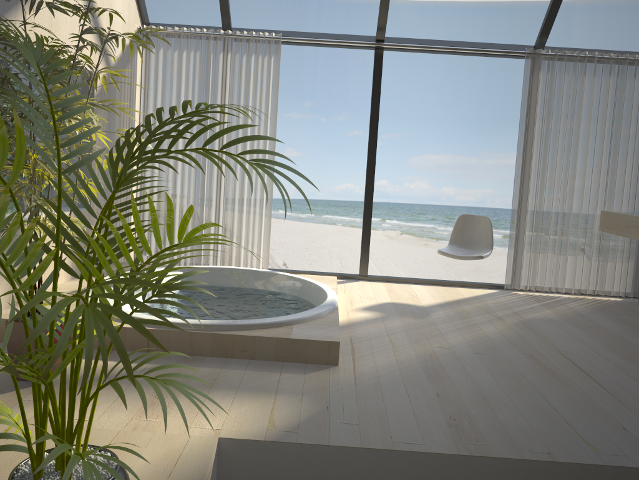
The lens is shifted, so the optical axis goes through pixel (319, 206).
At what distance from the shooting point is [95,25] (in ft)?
12.7

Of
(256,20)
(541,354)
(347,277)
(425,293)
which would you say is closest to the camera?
(541,354)

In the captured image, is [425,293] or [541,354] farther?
[425,293]

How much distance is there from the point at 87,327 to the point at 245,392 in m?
1.55

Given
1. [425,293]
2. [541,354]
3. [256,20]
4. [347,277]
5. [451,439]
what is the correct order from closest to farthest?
[451,439] < [541,354] < [425,293] < [347,277] < [256,20]

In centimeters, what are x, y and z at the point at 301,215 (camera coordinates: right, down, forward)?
(-51, 23, 1518)

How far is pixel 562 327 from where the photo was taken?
3.81m

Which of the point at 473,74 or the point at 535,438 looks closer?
the point at 535,438

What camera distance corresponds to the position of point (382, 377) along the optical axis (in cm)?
267

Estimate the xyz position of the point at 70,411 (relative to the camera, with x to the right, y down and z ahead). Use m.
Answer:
(-0.60, 0.49, 1.32)

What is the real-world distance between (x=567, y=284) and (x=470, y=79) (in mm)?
10745

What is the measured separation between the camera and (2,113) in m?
2.19

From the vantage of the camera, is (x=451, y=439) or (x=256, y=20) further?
(x=256, y=20)

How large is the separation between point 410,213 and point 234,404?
13.2 metres

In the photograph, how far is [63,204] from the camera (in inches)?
145

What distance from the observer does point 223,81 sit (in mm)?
4800

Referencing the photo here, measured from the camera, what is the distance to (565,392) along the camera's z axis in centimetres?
263

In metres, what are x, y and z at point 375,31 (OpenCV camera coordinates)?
(1.50, -4.71, 14.86)

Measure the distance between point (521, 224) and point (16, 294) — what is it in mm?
4349

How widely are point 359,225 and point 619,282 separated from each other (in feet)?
34.7

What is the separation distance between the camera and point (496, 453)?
202cm

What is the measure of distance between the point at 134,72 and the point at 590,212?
13.5 feet

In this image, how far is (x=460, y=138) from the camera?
48.5ft
